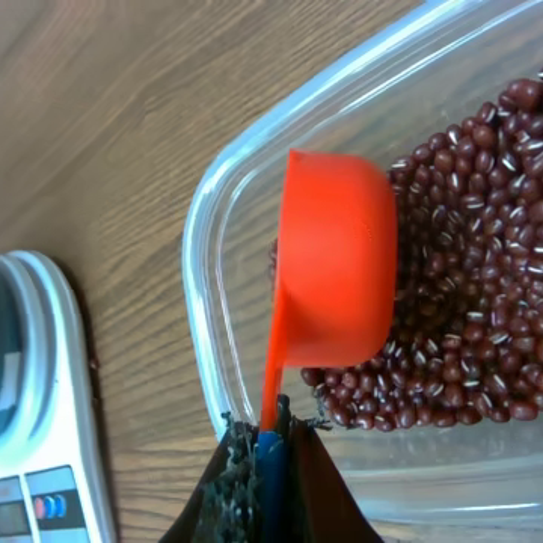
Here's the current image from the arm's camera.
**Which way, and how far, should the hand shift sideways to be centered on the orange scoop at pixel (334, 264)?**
1.1cm right, approximately.

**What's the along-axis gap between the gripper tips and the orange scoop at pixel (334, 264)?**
About 3.1cm along the axis.

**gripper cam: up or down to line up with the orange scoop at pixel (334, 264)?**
Go up.

